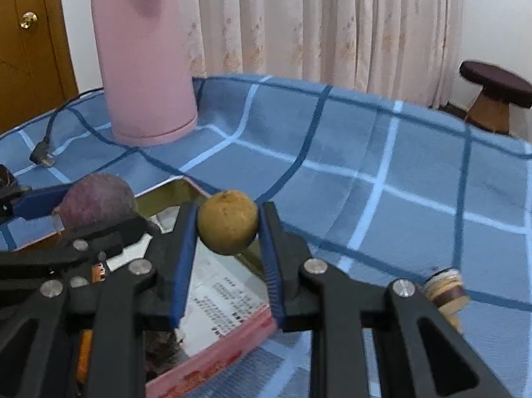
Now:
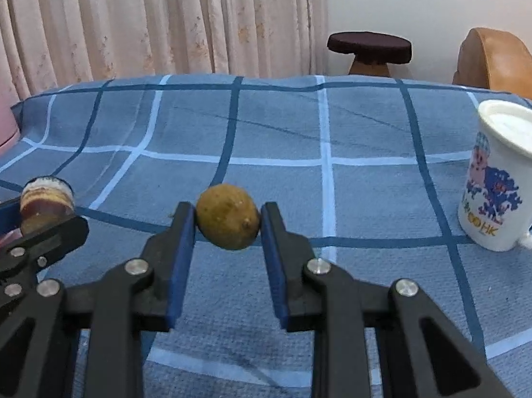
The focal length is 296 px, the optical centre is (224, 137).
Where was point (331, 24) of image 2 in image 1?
[464, 49]
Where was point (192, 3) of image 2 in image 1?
[347, 1]
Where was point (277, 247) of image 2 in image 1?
on the gripper
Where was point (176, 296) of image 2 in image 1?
on the gripper
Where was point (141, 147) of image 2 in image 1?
[379, 176]
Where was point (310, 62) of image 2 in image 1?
[437, 83]
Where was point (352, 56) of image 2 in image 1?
[479, 88]
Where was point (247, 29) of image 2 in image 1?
[391, 38]
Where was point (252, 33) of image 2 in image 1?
[394, 43]
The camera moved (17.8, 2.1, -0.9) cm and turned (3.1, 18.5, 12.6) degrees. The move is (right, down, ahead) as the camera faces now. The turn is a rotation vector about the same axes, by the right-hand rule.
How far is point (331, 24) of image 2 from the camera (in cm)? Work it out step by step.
Same point in image 1: (464, 49)
Lens distortion: too large to triangulate
Depth ≈ 229.2 cm
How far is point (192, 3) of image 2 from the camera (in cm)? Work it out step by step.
Same point in image 1: (347, 1)
Lens distortion: too large to triangulate
Depth ≈ 131.3 cm
